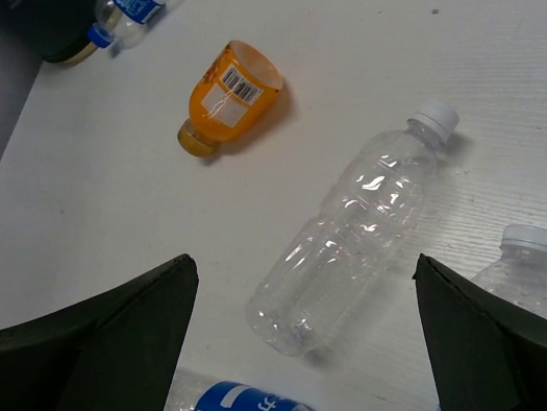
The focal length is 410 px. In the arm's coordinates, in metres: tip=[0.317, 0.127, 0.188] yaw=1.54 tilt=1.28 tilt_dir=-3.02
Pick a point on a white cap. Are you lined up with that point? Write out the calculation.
White cap: at (523, 236)
Spot straight below the gripper: (426, 318)
Gap right in the image ≈ 0.072 m
Gap up in the image ≈ 0.037 m
Image right, in the arm's axes = (cos(yaw), sin(yaw)) = (cos(1.54), sin(1.54)) = (0.031, 1.000)
Image up, in the arm's axes = (-sin(yaw), cos(yaw)) = (-1.000, 0.031)
Move = gap right × image right + gap up × image up = 0.072 × (0.031, 1.000) + 0.037 × (-1.000, 0.031) = (-0.035, 0.073) m
Target = tip + move = (0.317, 0.127) + (-0.035, 0.073) = (0.282, 0.200) m
Length of the move = √((-0.035)² + 0.073²) = 0.081 m
Lined up (within 0.02 m)? 0.081 ≥ 0.02, so no
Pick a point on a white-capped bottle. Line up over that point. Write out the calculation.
White-capped bottle: at (372, 204)
Spot straight below the gripper: (426, 318)
Gap right in the image ≈ -0.021 m
Gap up in the image ≈ 0.075 m
Image right, in the arm's axes = (cos(yaw), sin(yaw)) = (cos(1.54), sin(1.54)) = (0.031, 1.000)
Image up, in the arm's axes = (-sin(yaw), cos(yaw)) = (-1.000, 0.031)
Move = gap right × image right + gap up × image up = -0.021 × (0.031, 1.000) + 0.075 × (-1.000, 0.031) = (-0.076, -0.019) m
Target = tip + move = (0.317, 0.127) + (-0.076, -0.019) = (0.241, 0.108) m
Length of the move = √((-0.076)² + (-0.019)²) = 0.078 m
Lined up before moving (within 0.02 m)? 0.078 ≥ 0.02, so no
